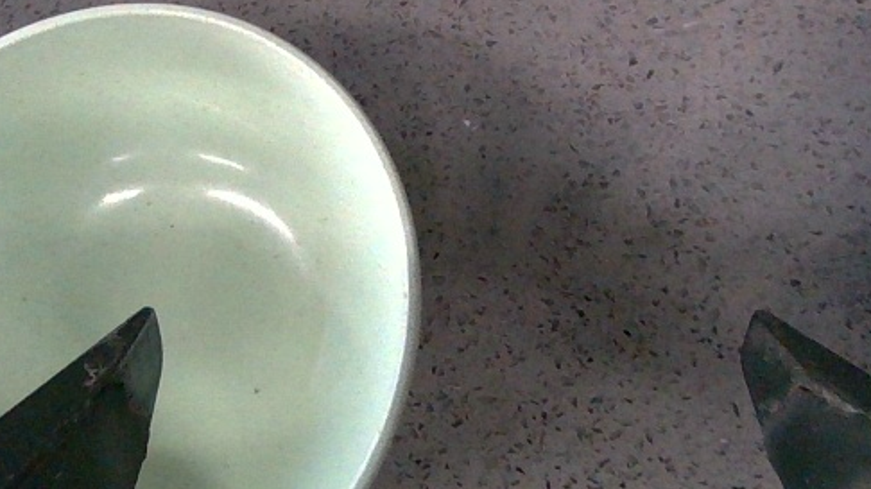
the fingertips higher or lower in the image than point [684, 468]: higher
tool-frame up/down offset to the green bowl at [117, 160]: 3cm down
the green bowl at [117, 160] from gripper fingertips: 13cm
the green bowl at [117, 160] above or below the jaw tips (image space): above
